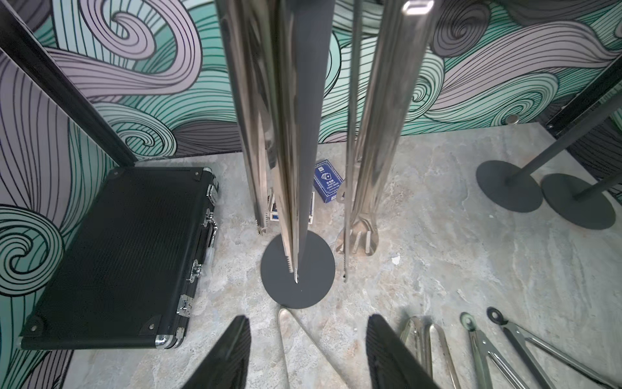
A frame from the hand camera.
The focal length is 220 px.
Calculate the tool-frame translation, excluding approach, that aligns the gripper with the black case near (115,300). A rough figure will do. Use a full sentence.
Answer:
The in-plane displacement from the gripper axis to the black case near (115,300) amounts to 0.30 meters to the left and 0.20 meters down.
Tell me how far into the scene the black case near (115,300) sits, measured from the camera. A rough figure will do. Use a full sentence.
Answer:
From the lens, the black case near (115,300) is about 0.34 meters away.
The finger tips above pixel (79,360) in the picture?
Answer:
Yes.
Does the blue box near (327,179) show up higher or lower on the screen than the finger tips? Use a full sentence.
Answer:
In the image, the blue box near (327,179) appears higher than the finger tips.
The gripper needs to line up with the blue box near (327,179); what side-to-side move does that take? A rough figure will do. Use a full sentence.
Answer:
The lateral move that lines the hand up with the blue box near (327,179) is 0.05 meters to the right.
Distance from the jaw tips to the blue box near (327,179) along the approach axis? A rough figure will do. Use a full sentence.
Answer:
Counting only the direction the gripper points, the blue box near (327,179) is ahead of the jaw tips by 0.41 meters.
